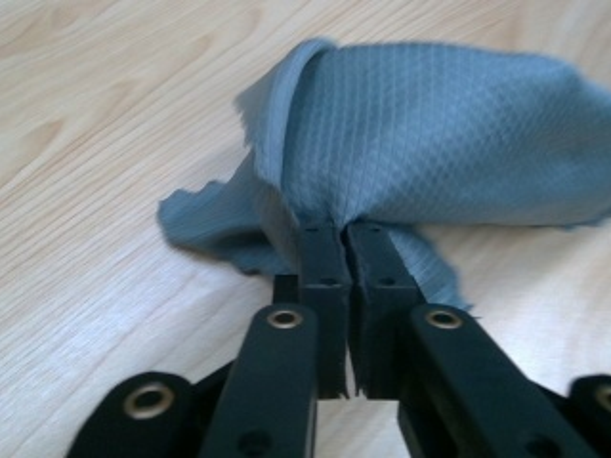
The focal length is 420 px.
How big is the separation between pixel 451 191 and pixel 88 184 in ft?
0.455

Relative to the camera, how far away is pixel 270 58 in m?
0.208

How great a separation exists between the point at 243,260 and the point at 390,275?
0.264 ft

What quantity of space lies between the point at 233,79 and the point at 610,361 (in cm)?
19.6

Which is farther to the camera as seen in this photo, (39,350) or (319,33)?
(319,33)

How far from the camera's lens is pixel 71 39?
0.202 meters

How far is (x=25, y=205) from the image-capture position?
15.9 centimetres

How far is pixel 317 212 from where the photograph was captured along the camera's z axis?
0.372 ft

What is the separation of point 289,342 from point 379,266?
0.028 m

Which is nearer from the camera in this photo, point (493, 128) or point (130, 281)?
point (493, 128)

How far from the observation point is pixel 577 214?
0.168 meters

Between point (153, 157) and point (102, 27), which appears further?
point (102, 27)

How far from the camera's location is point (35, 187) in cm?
16.3

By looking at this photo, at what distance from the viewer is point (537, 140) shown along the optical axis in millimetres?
135

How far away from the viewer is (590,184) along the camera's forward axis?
15.7 cm

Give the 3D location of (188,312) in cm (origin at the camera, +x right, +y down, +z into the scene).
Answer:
(-4.2, 3.0, 14.7)

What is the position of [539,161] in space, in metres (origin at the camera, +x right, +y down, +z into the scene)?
(0.080, -0.023, 0.142)
